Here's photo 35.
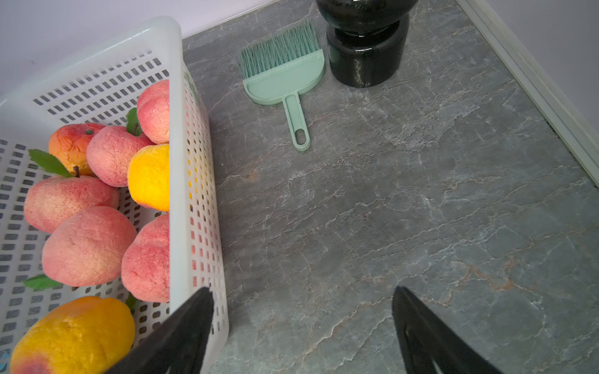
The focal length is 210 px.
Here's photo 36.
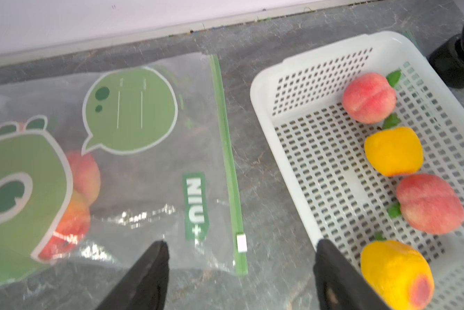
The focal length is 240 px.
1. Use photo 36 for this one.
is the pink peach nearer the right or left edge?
right
